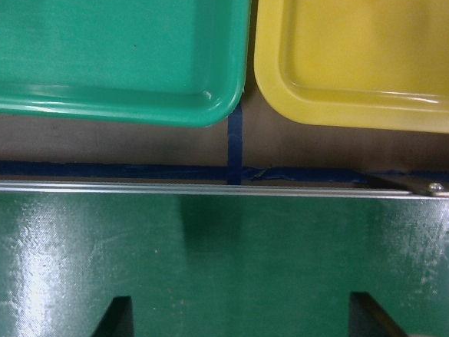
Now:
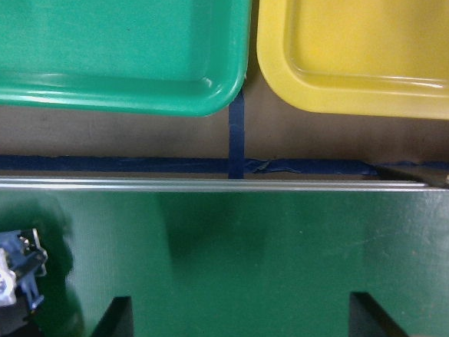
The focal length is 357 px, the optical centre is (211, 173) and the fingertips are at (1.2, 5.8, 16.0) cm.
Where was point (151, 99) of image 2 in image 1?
[155, 110]
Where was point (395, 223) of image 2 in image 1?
[386, 227]
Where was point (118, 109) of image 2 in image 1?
[124, 119]
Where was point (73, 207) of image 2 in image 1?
[84, 210]
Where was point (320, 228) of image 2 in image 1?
[316, 231]
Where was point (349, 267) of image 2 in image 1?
[346, 268]
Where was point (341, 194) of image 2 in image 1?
[336, 200]
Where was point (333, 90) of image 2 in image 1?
[325, 104]
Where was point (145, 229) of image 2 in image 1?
[153, 230]
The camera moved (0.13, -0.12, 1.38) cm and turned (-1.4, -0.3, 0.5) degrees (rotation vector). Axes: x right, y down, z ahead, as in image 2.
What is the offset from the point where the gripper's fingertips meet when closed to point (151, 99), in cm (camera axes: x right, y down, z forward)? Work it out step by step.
In image 1: (155, 110)
Lens distortion: small
Without the rotation = (155, 110) rotated by (1.4, 0.3, -0.5) degrees = (156, 102)
Disparity in x = 156 − 151 = 5 px, too small to triangulate
Depth ≈ 20.1 cm
Right of the camera = (x − centre x) × depth ÷ focal length = (151 − 211) × 20.1 ÷ 357 = -3.4 cm
Down from the camera = (y − centre y) × depth ÷ focal length = (99 − 173) × 20.1 ÷ 357 = -4.2 cm
Offset = (right, down, depth) − fingertips = (-3.4, -4.2, 20.1) − (1.2, 5.8, 16.0) = (-4.6, -10.0, 4.1) cm
Is that point where the fingertips would close? no
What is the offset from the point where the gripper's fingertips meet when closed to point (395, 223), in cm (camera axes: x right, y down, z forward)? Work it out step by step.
In image 1: (386, 227)
Lens distortion: small
Without the rotation = (386, 227) rotated by (1.4, 0.3, -0.5) degrees = (388, 217)
Disparity in x = 388 − 395 = -7 px, too small to triangulate
Depth ≈ 17.1 cm
Right of the camera = (x − centre x) × depth ÷ focal length = (395 − 211) × 17.1 ÷ 357 = 8.8 cm
Down from the camera = (y − centre y) × depth ÷ focal length = (223 − 173) × 17.1 ÷ 357 = 2.4 cm
Offset = (right, down, depth) − fingertips = (8.8, 2.4, 17.1) − (1.2, 5.8, 16.0) = (7.6, -3.4, 1.1) cm
Is that point where the fingertips would close? no
